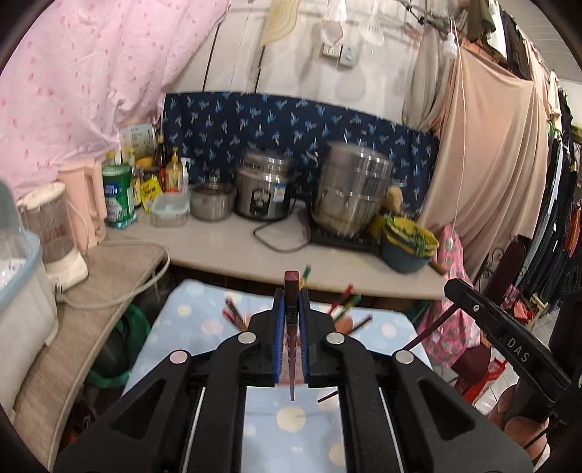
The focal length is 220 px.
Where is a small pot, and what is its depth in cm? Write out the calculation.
Location: (213, 199)
Edge pixels: (213, 176), (213, 221)
Apparent span = 221 - 176 = 45 px
Physical span ~ 17.1 cm
Depth = focal length * physical span / apparent span = 220 * 17.1 / 45 = 83.6 cm
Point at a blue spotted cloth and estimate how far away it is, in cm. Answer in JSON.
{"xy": [186, 316], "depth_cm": 45.4}
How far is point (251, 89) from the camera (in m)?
0.961
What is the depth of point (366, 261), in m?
0.795
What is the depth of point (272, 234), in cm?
82.6
